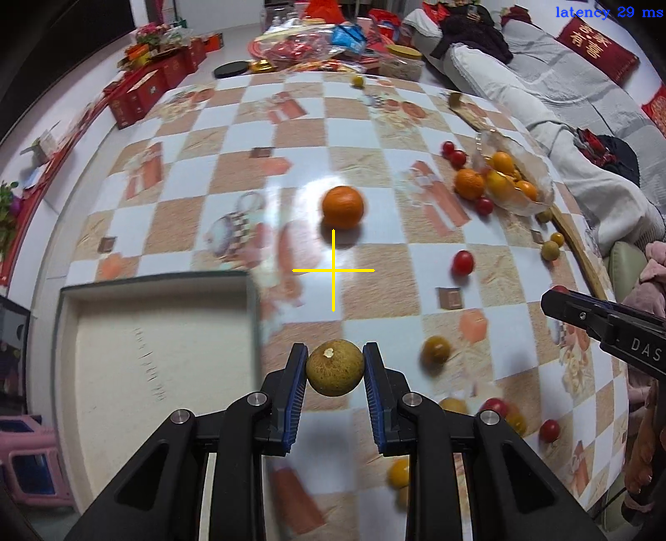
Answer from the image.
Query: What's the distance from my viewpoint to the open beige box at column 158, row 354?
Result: It's 0.160 m away.
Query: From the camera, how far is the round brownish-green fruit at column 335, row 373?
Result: Around 0.097 m.
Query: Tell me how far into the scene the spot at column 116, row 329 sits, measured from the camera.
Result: Roughly 0.161 m.
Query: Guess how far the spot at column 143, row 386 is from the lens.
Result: Maybe 0.148 m.
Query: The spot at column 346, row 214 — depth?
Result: Approximately 0.197 m.
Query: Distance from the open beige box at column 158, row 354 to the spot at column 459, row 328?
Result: 0.243 m or so.
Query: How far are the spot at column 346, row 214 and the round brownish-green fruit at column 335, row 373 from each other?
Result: About 0.135 m, straight-line.
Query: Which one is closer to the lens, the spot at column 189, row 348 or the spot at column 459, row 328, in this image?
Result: The spot at column 189, row 348, by the look of it.
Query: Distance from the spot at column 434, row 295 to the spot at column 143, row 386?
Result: My estimate is 0.250 m.
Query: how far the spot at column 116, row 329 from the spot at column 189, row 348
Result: Best guess: 0.082 m.
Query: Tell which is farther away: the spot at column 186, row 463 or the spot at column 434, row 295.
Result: The spot at column 434, row 295 sits farther back.
